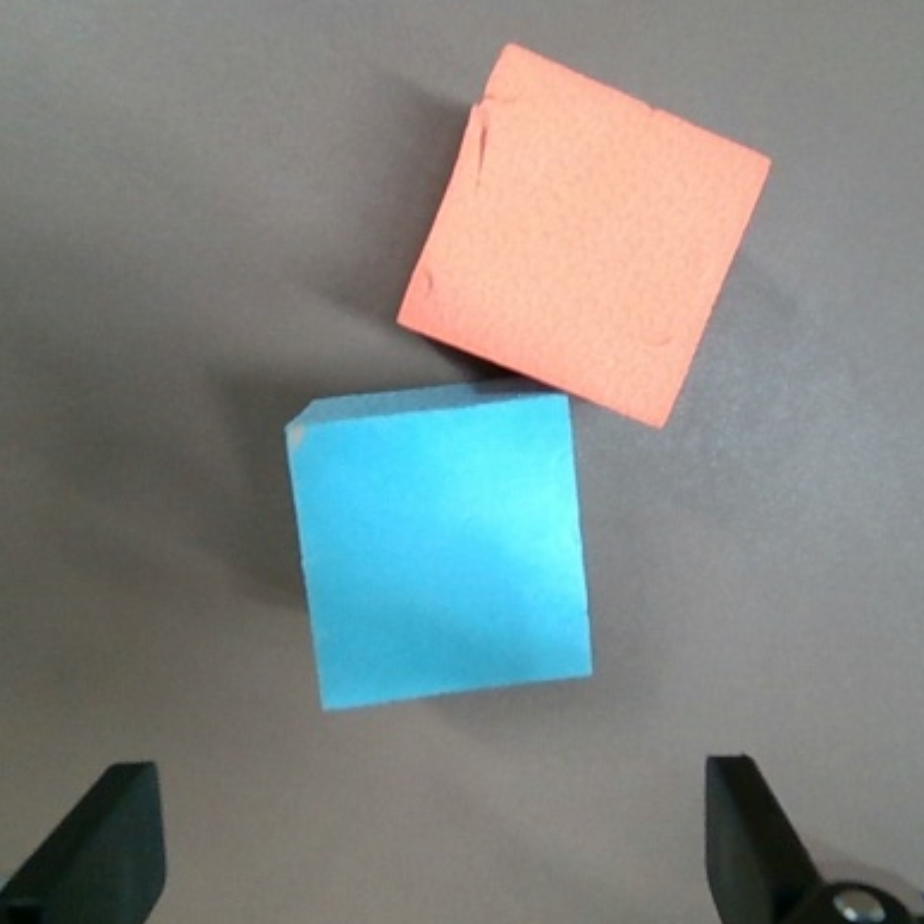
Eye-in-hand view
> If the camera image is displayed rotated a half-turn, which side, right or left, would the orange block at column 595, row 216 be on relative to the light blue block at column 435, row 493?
left
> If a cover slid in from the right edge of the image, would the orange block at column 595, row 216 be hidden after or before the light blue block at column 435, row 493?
before
